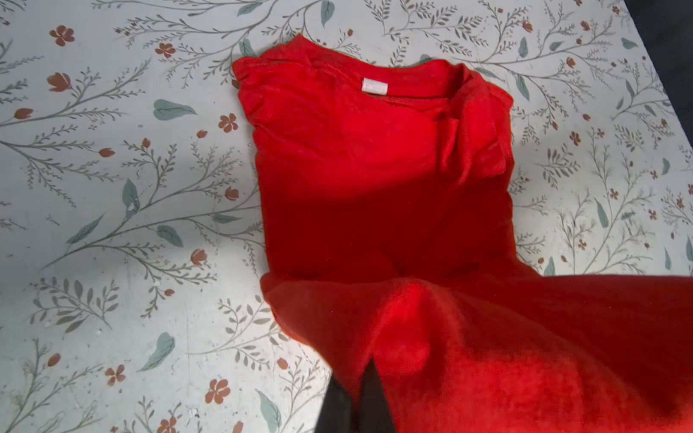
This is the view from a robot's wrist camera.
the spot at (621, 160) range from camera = 36 cm
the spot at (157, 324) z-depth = 22 cm
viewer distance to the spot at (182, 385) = 21 cm
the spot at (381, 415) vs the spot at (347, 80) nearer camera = the spot at (381, 415)
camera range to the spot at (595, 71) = 38 cm
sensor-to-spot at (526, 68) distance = 35 cm
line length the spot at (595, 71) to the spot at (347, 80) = 36 cm
